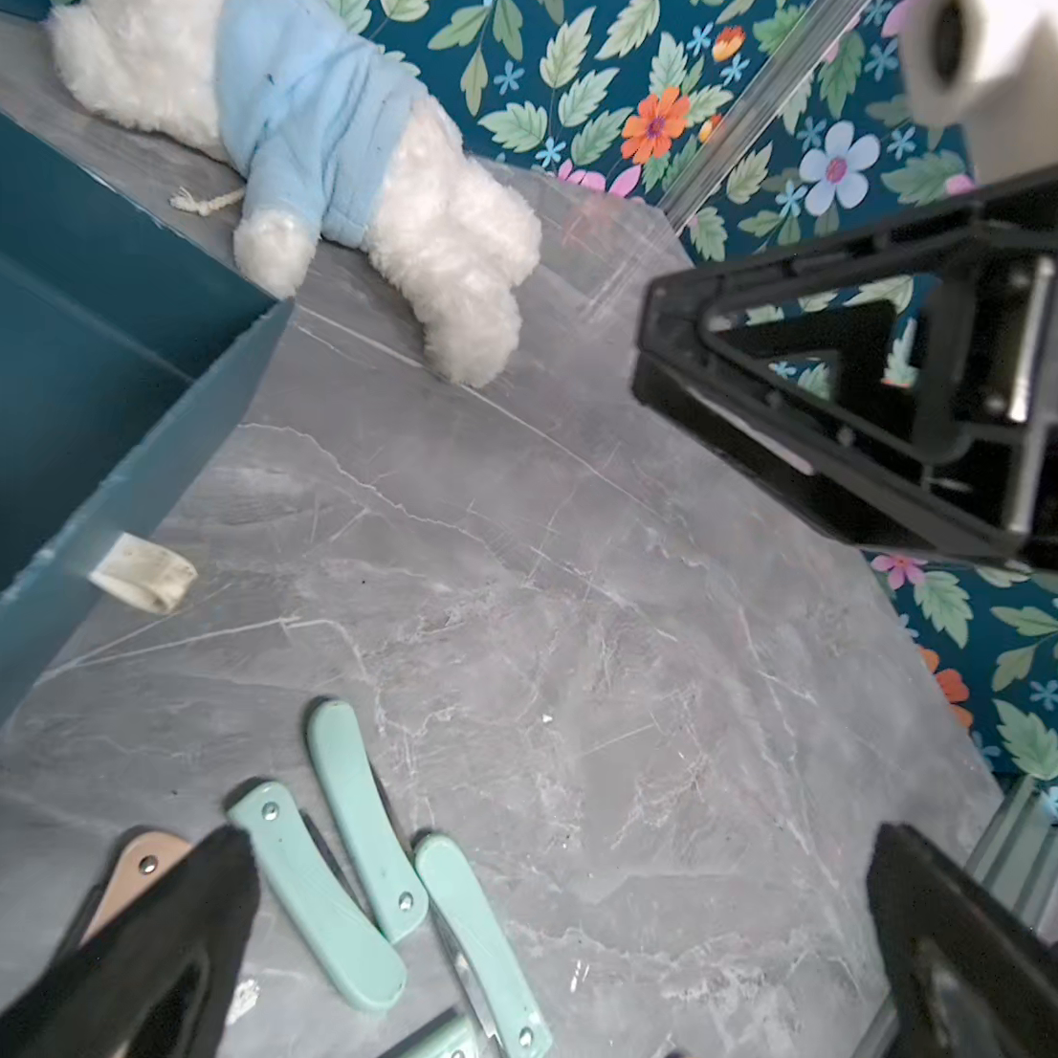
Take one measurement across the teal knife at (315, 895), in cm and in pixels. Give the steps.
Real size ≈ 9.8 cm
Endpoints: (248, 793), (389, 1006)
Size in the image = sqrt((389 - 248)^2 + (1006 - 793)^2) = 255 px
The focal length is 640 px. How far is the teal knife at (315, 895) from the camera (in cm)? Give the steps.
Depth = focal length * real size / size in the image = 640 * 9.8 / 255 = 24.6 cm
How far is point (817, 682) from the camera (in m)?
0.534
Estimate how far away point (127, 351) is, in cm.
24.6
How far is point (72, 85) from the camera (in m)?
0.352
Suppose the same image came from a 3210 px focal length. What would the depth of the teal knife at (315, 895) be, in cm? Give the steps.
Depth = focal length * real size / size in the image = 3210 * 9.8 / 255 = 123.4 cm
